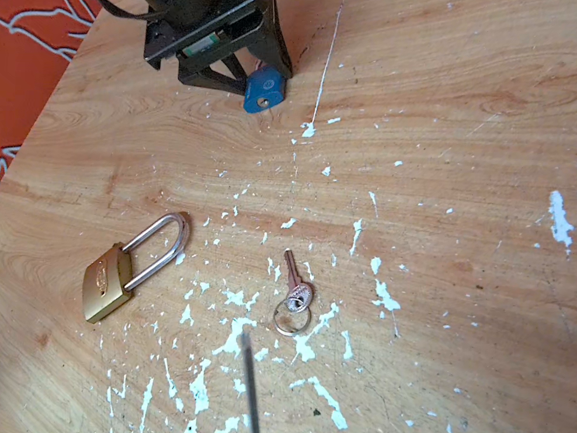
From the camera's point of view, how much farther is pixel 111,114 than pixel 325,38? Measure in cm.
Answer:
~15.4cm.
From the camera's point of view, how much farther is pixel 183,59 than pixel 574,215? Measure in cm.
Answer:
~9.3cm.
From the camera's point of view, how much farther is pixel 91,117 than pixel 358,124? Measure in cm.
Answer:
~24.6cm.
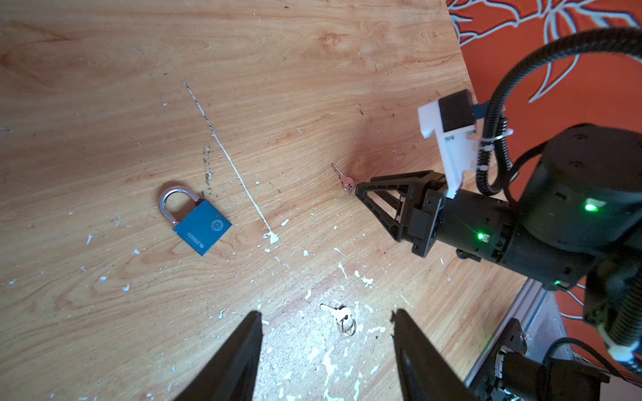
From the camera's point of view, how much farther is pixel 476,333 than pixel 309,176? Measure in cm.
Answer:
~12.2cm.
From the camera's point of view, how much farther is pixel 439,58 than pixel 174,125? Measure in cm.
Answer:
~24.2cm.
